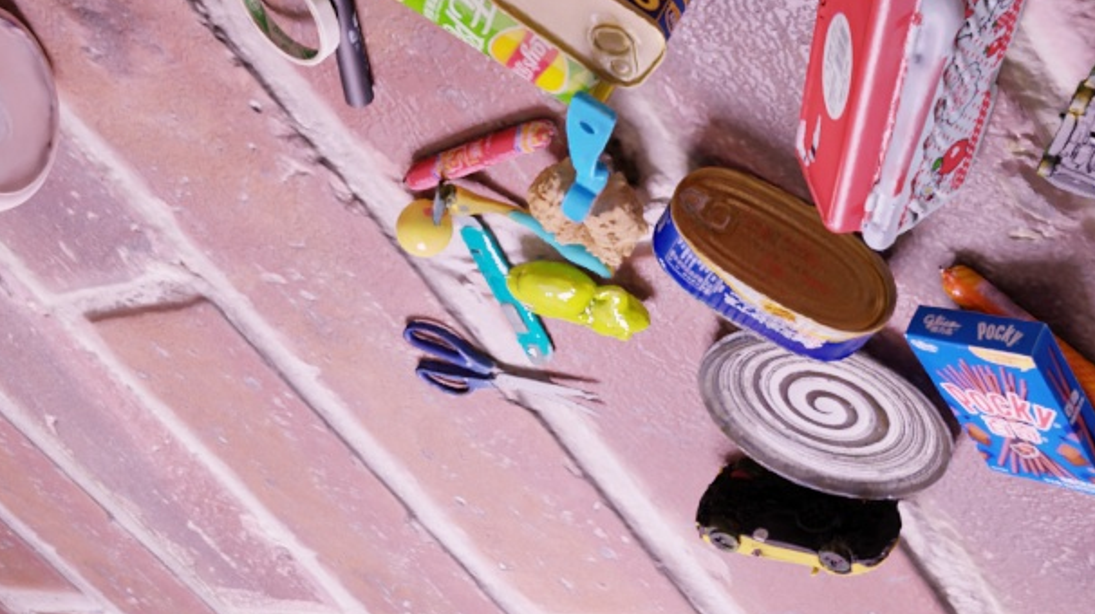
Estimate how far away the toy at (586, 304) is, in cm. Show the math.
Edge pixels: (506, 275), (650, 318)
Real size across the line of sight ≈ 10.4 cm
Apparent size = √((650 − 506)² + (318 − 275)²) = 150 px
Focal length ≈ 1660 px
Depth = focal length × real size / apparent size = 1660 × 10.4 / 150 = 115.1 cm
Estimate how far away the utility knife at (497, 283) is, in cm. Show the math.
Edge pixels: (470, 217), (547, 358)
Real size across the line of sight ≈ 11.6 cm
Apparent size = √((547 − 470)² + (358 − 217)²) = 161 px
Depth = focal length × real size / apparent size = 1660 × 11.6 / 161 = 119.6 cm
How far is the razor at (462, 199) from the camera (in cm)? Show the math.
Edge pixels: (432, 207), (612, 273)
Real size across the line of sight ≈ 12.9 cm
Apparent size = √((612 − 432)² + (273 − 207)²) = 192 px
Depth = focal length × real size / apparent size = 1660 × 12.9 / 192 = 111.5 cm
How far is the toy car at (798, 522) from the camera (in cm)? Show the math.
Edge pixels: (702, 494), (893, 550)
Real size across the line of sight ≈ 14.4 cm
Apparent size = √((893 − 702)² + (550 − 494)²) = 199 px
Depth = focal length × real size / apparent size = 1660 × 14.4 / 199 = 120.1 cm
